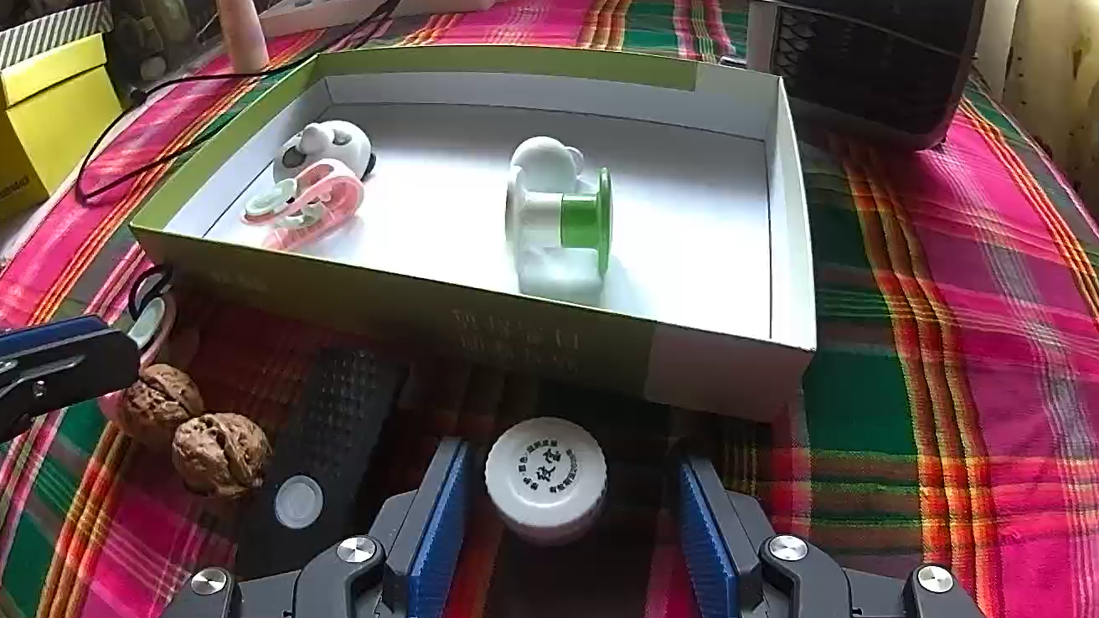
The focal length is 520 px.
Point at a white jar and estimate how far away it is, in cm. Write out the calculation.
Location: (546, 478)
Edges: (485, 480), (606, 480)
Span in the image = 606 - 485 = 121 px
Real span ≈ 2.6 cm
Distance from the camera = focal length × real span / span in the image = 520 × 2.6 / 121 = 11.2 cm
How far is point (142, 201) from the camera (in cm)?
22.5
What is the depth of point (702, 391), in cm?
12.6
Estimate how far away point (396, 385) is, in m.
0.120
